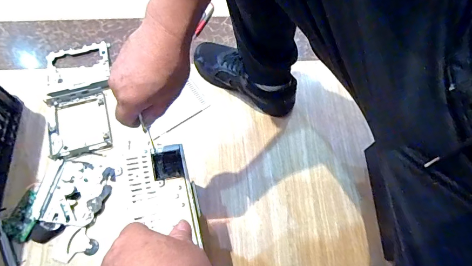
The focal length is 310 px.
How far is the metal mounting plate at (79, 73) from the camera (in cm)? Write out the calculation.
Endpoints: (46, 76), (109, 62)
Physical span ≈ 15.4 cm
Apparent span = √((109 - 46)² + (76 - 62)²) = 65 px
Distance = focal length · physical span / apparent span = 310 · 15.4 / 65 = 73.4 cm
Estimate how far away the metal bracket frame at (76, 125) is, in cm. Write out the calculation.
Endpoints: (48, 130), (109, 120)
Physical span ≈ 13.8 cm
Apparent span = √((109 - 48)² + (130 - 120)²) = 62 px
Distance = focal length · physical span / apparent span = 310 · 13.8 / 62 = 69.0 cm
